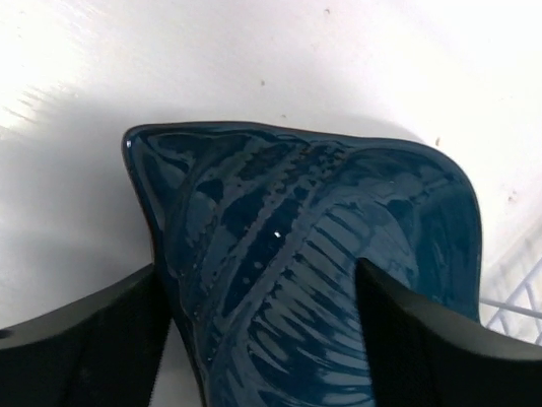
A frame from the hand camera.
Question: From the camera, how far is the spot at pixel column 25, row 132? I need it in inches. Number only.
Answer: 4.8

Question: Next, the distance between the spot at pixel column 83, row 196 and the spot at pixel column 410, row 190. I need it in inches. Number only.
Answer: 5.2

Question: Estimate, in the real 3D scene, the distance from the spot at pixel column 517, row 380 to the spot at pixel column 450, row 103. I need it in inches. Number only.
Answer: 7.5

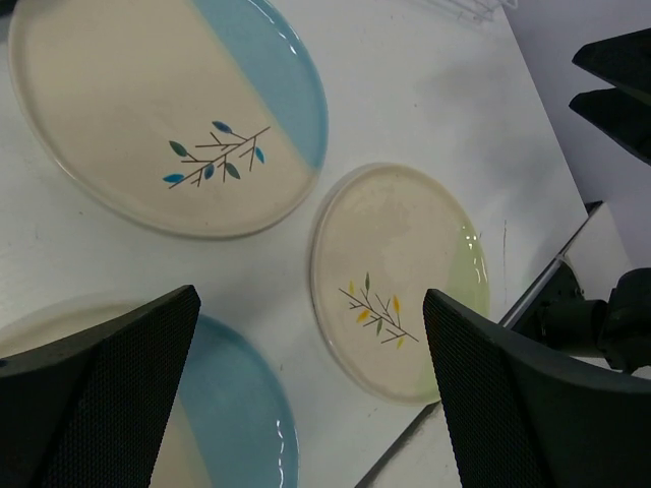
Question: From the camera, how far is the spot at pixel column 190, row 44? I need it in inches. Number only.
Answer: 11.0

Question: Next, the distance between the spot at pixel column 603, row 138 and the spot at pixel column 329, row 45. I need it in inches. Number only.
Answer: 18.7

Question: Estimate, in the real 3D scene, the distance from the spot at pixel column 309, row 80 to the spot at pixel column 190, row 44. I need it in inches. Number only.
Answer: 3.8

